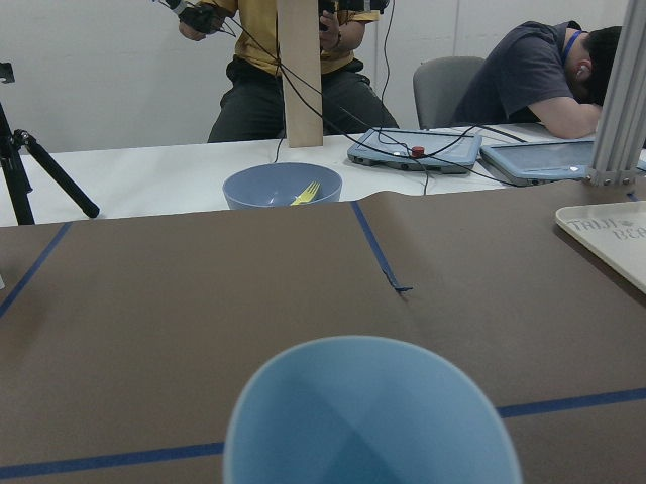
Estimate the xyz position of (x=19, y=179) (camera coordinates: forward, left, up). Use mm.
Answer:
(740, 481, 103)

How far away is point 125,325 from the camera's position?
1.471 feet

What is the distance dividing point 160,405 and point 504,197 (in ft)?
1.787

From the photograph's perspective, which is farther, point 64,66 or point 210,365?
point 64,66

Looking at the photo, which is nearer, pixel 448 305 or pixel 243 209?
pixel 448 305

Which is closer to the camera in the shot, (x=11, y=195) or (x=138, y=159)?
(x=11, y=195)

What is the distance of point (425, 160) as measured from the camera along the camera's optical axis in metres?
1.047

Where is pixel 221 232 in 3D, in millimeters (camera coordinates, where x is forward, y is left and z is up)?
(610, 132, 16)

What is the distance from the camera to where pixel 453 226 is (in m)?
0.610

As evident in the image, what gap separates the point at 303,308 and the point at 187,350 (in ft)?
0.383

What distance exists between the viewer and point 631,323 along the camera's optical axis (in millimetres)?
435

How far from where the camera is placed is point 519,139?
122.0cm

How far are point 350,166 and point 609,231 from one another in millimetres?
620

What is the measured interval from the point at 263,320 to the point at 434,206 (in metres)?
0.329

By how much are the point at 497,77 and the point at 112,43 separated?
5.836 ft

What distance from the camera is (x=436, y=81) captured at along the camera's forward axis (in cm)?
162.5

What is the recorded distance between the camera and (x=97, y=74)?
2.268 m

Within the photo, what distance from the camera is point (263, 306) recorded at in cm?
46.9

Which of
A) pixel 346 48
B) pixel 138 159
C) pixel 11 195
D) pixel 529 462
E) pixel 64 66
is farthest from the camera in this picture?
pixel 64 66

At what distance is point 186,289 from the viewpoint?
49.7 centimetres

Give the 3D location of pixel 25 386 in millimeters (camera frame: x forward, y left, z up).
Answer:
(381, 243, -116)

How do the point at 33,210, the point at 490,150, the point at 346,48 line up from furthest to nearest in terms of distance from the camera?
the point at 346,48 > the point at 490,150 > the point at 33,210

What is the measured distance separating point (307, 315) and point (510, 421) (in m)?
0.200
